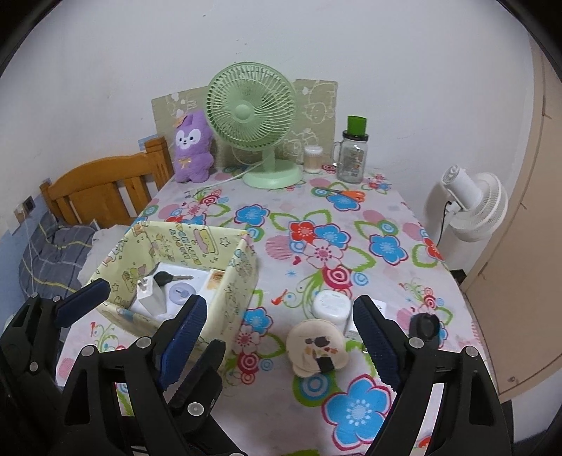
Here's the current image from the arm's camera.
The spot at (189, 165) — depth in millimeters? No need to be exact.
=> About 569 mm.
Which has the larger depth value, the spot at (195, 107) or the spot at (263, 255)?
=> The spot at (195, 107) sits farther back.
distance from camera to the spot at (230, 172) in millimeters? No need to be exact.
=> That's 646 mm.
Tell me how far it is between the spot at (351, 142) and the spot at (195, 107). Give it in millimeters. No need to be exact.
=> Around 482 mm.
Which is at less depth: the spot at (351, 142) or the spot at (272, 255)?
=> The nearer one is the spot at (272, 255).
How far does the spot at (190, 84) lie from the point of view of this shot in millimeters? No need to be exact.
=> Depth: 498 mm.
